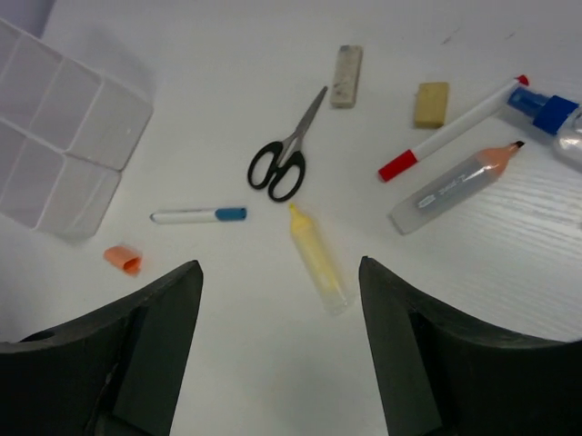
Q1. The white plastic box or the matt white desk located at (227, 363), farther from camera?
A1. The white plastic box.

Q2. Which of the scissors and the small tan block located at (431, 104) is the camera farther from?
A2. The scissors.

Q3. Tell me the distance from the viewpoint to the soft-looking cream tube. I need it in centimetres.
A3. 29.4 cm.

Q4. Length of the flat beige block located at (346, 64) (longest side) in centimetres?
A4. 5.7 cm.

Q5. Let me know the length of the soft-looking cream tube. I need it in centimetres.
A5. 10.1 cm.

Q6. How far away from the viewer does the red cap sit in centimetres?
A6. 28.0 cm.

